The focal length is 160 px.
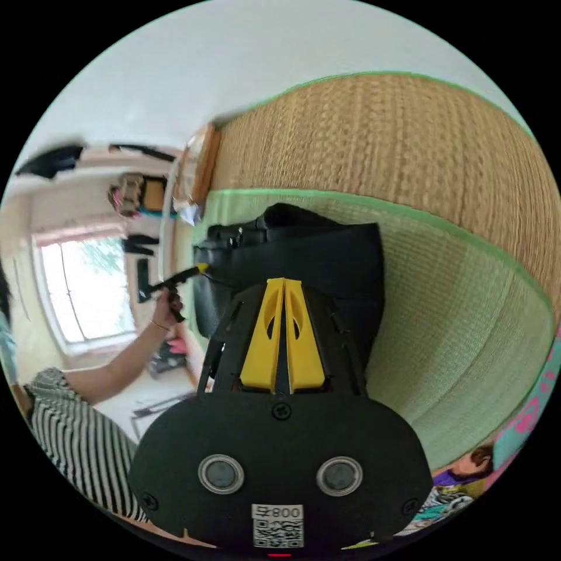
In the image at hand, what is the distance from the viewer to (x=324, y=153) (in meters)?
0.258

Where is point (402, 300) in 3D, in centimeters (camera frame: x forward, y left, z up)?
(21.6, -18.4, -2.2)

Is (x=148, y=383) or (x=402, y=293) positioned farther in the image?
(x=148, y=383)

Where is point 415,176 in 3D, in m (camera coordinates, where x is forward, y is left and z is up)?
(0.167, -0.197, 0.164)

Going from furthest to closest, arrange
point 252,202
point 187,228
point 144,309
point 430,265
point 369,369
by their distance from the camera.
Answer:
1. point 144,309
2. point 187,228
3. point 252,202
4. point 369,369
5. point 430,265

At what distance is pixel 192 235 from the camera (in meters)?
0.782

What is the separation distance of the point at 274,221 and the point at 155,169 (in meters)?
2.473

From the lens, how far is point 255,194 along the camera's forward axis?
0.409 meters

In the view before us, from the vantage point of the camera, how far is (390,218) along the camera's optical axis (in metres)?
0.210

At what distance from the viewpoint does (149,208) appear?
6.199 feet

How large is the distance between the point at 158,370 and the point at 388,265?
522.8cm

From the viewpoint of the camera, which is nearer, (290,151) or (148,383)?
(290,151)

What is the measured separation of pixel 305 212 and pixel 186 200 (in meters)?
0.654

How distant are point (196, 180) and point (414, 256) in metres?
0.757

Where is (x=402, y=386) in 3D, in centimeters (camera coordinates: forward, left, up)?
(21.9, -21.5, -18.2)

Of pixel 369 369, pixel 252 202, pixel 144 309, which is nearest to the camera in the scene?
pixel 369 369

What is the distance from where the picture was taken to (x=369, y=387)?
0.867 ft

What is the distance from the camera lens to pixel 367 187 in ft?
0.731

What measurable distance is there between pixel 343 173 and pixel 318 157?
0.235 feet

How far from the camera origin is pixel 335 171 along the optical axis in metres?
0.253

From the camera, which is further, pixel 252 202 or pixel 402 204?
pixel 252 202

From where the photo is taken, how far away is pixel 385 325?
0.238 m

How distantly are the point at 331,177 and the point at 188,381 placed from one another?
17.027 ft
